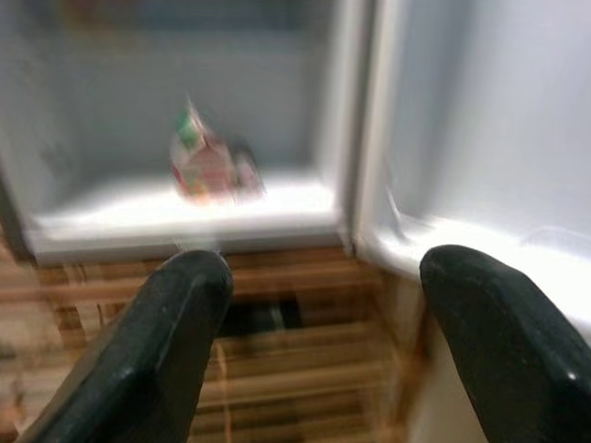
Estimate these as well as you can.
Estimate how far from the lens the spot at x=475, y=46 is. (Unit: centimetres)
About 31.7 centimetres.

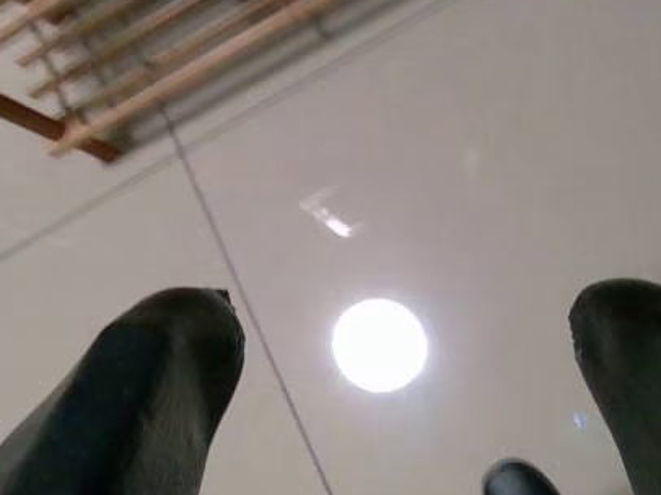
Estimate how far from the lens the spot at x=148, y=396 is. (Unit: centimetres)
About 6.8 centimetres.

